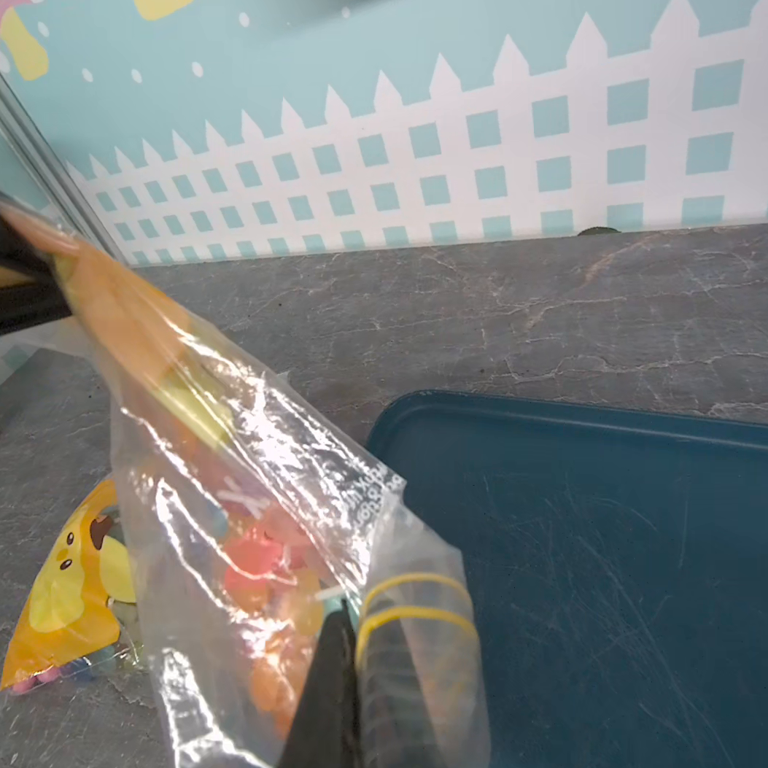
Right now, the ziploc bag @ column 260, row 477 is 42 millimetres from the gripper tips.
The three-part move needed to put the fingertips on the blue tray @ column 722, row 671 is 155 millimetres to the right, 111 millimetres down and 71 millimetres forward.
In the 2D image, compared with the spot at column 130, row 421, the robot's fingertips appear lower.
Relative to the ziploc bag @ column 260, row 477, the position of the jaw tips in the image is lower.
